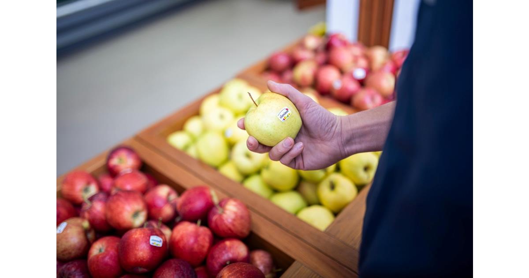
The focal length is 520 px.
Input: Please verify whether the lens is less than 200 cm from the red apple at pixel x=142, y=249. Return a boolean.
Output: True
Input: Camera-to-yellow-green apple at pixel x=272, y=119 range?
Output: Approximately 72.4 cm.
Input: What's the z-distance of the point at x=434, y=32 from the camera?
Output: That's 43.9 cm.
